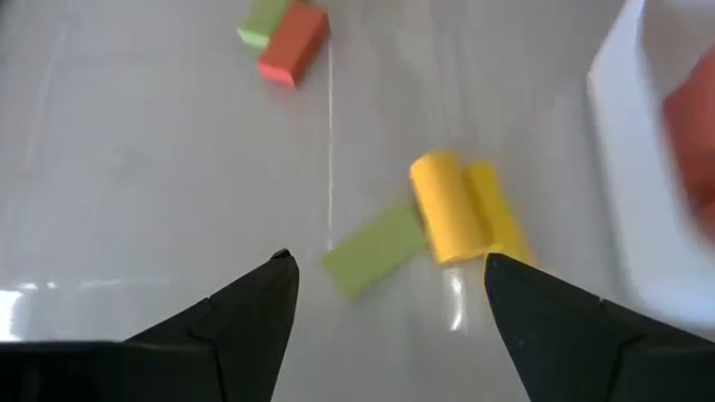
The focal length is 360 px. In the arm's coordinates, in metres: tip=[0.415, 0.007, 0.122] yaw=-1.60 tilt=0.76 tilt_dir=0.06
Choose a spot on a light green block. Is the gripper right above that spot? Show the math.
Light green block: at (369, 256)
Where the gripper would land: (396, 312)
Gap right in the picture ≈ -0.015 m
Gap up in the picture ≈ 0.033 m
Picture right, in the arm's axes = (cos(yaw), sin(yaw)) = (cos(-1.60), sin(-1.60)) = (-0.029, -1.000)
Picture up, in the arm's axes = (-sin(yaw), cos(yaw)) = (1.000, -0.029)
Move = gap right × picture right + gap up × picture up = -0.015 × (-0.029, -1.000) + 0.033 × (1.000, -0.029) = (0.033, 0.014) m
Target = tip + move = (0.415, 0.007) + (0.033, 0.014) = (0.448, 0.021) m
Length of the move = √(0.033² + 0.014²) = 0.036 m
Lined up (within 0.02 m)? 0.036 ≥ 0.02, so no
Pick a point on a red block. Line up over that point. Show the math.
Red block: at (286, 57)
Where the gripper would land: (396, 312)
Gap right in the picture ≈ -0.070 m
Gap up in the picture ≈ 0.172 m
Picture right, in the arm's axes = (cos(yaw), sin(yaw)) = (cos(-1.60), sin(-1.60)) = (-0.029, -1.000)
Picture up, in the arm's axes = (-sin(yaw), cos(yaw)) = (1.000, -0.029)
Move = gap right × picture right + gap up × picture up = -0.070 × (-0.029, -1.000) + 0.172 × (1.000, -0.029) = (0.174, 0.065) m
Target = tip + move = (0.415, 0.007) + (0.174, 0.065) = (0.589, 0.072) m
Length of the move = √(0.174² + 0.065²) = 0.186 m
Already lined up (within 0.02 m)? 0.186 ≥ 0.02, so no
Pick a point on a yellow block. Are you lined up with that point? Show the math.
Yellow block: at (455, 228)
Where the gripper would land: (396, 312)
Gap right in the picture ≈ 0.034 m
Gap up in the picture ≈ 0.040 m
Picture right, in the arm's axes = (cos(yaw), sin(yaw)) = (cos(-1.60), sin(-1.60)) = (-0.029, -1.000)
Picture up, in the arm's axes = (-sin(yaw), cos(yaw)) = (1.000, -0.029)
Move = gap right × picture right + gap up × picture up = 0.034 × (-0.029, -1.000) + 0.040 × (1.000, -0.029) = (0.039, -0.035) m
Target = tip + move = (0.415, 0.007) + (0.039, -0.035) = (0.454, -0.028) m
Length of the move = √(0.039² + (-0.035)²) = 0.052 m
Lined up (within 0.02 m)? 0.052 ≥ 0.02, so no
